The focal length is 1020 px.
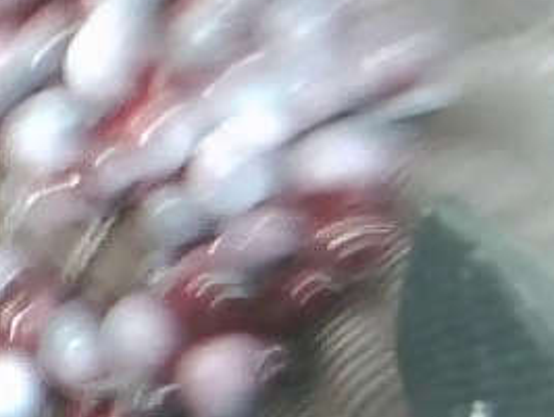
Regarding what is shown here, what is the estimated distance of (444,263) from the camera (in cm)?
10.9

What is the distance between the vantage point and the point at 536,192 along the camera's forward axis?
0.870 feet

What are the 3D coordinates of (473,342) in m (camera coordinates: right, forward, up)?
(0.019, 0.104, -0.013)

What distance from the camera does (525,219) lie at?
0.265 metres

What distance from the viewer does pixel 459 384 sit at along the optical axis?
109 mm

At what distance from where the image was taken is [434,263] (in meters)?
0.112

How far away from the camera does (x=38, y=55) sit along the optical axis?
26.1cm

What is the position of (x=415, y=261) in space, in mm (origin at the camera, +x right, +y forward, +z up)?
(15, 119, -6)

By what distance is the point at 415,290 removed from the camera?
119mm

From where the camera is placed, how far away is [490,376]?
101mm

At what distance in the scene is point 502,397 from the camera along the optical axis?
9.9cm
